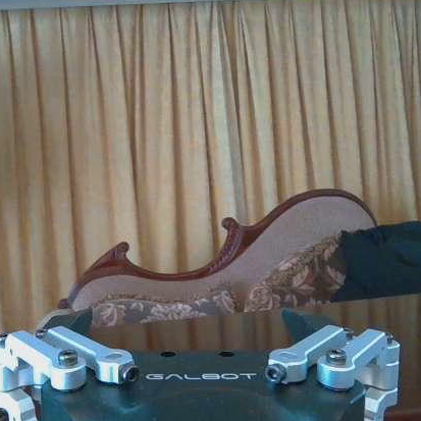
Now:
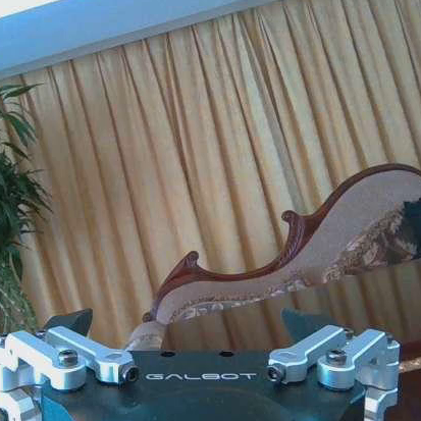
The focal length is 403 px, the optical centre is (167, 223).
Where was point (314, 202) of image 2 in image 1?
[257, 213]
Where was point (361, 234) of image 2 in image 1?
[295, 255]
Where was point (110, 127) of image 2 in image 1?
[62, 93]
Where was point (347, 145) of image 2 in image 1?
[299, 162]
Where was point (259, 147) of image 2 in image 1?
[213, 146]
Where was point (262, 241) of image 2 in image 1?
[199, 243]
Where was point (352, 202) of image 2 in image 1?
[293, 221]
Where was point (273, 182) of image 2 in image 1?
[221, 185]
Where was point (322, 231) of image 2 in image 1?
[258, 245]
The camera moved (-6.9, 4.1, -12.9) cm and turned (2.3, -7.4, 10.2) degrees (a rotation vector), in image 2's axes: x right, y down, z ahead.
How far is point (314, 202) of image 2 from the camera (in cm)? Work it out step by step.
Same point in image 1: (257, 213)
Lens distortion: small
Corrected for the turn = (257, 213) rotated by (-2.3, 7.4, -10.2) degrees = (311, 208)
Parallax in y = 208 − 202 = 6 px, too small to triangulate
Estimated depth ≈ 265.1 cm
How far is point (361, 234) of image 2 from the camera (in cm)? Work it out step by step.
Same point in image 1: (295, 255)
Lens distortion: small
Corrected for the turn = (295, 255) rotated by (-2.3, 7.4, -10.2) degrees = (361, 244)
Parallax in y = 244 − 234 = 10 px
Pixels from centre = 244 − 223 = 21 px
Depth = (focal length × move down − pixels from centre × move ahead) / parallax = (403 × 4.1 − 21 × (-12.9)) / 10 = (1652.3 − (-270.9)) / 10 = 1923.2 / 10 = 192.3 cm
